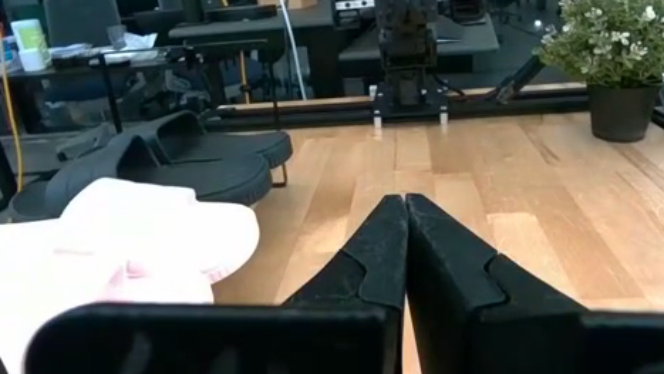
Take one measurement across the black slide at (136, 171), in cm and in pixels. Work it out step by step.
True span ~ 19.5 cm
Endpoints: (52, 178), (265, 162)
Span in the image = sqrt((265 - 52)**2 + (178 - 162)**2) = 214 px
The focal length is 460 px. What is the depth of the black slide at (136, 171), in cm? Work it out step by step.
Depth = focal length * true span / span in the image = 460 * 19.5 / 214 = 41.9 cm
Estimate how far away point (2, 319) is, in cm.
22.7
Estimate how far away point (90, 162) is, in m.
0.43
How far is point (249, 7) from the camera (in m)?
1.14
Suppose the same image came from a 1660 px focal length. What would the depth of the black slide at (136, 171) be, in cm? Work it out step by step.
Depth = focal length * true span / span in the image = 1660 * 19.5 / 214 = 151.3 cm
